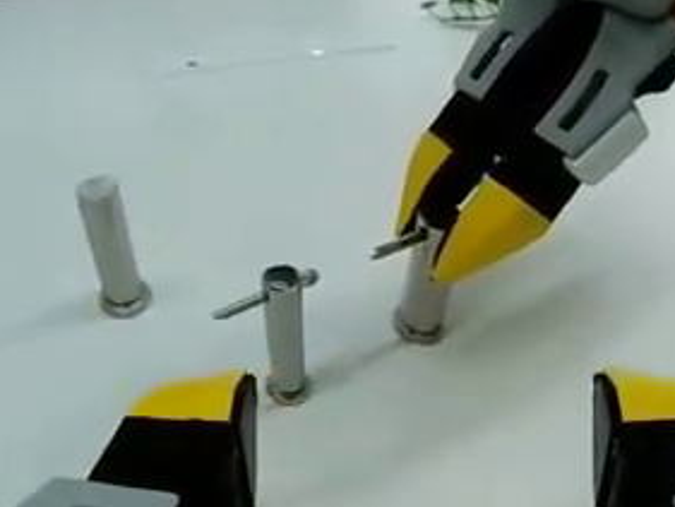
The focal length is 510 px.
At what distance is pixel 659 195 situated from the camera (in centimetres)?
34.6

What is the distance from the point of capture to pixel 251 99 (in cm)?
42.7

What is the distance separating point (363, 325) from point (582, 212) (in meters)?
0.187

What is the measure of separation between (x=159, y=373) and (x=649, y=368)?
227 millimetres

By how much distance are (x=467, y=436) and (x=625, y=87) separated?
0.478 feet

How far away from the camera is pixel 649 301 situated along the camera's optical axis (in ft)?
0.826

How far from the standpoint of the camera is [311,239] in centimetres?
28.4

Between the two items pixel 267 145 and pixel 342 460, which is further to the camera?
pixel 267 145

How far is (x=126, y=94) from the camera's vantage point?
1.370ft

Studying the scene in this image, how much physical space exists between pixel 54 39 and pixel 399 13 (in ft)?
1.729

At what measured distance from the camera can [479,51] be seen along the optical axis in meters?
0.195

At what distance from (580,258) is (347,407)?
0.571 feet

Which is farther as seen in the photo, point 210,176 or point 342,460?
point 210,176

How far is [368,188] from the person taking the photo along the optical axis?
32.8 centimetres

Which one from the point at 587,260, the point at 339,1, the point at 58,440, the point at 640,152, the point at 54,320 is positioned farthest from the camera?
the point at 339,1

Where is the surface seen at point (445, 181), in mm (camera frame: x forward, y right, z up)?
(201, 44, 29)

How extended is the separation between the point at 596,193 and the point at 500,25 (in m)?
0.205

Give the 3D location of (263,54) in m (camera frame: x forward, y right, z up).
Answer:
(0.526, -0.087, 0.215)

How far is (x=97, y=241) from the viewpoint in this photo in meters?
0.204

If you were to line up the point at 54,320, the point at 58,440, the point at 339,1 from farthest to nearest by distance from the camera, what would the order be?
the point at 339,1
the point at 54,320
the point at 58,440

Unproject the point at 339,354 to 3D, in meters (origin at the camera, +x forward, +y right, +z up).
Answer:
(0.223, 0.000, -0.045)

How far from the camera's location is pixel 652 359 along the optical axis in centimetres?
21.9

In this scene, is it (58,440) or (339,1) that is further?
(339,1)
